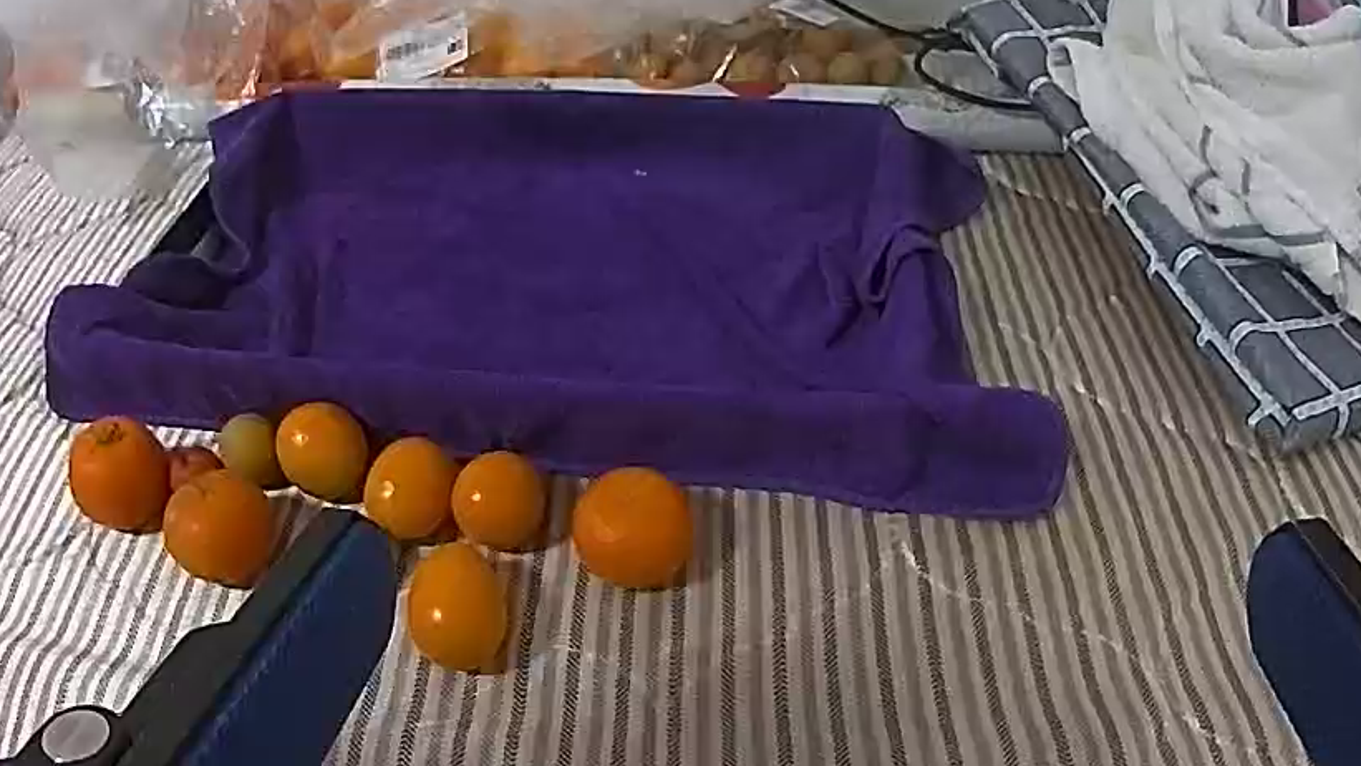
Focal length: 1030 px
Question: Check whether the width of the orange seen at (629, 526) is under 2.3 centimetres.
Answer: no

Question: How far is it from the white towel seen at (1273, 130) over to the purple towel seen at (693, 287)? Tell me briefly.
Answer: Looks like 25.9 centimetres.

Question: Is the orange seen at (629, 526) nearer to the camera than the white towel seen at (1273, 130), or the other way round? Tell me briefly.
Answer: The orange, I think.

Question: please estimate depth for the purple towel seen at (693, 287)
Tell me briefly.
Answer: 42.9 centimetres, roughly.

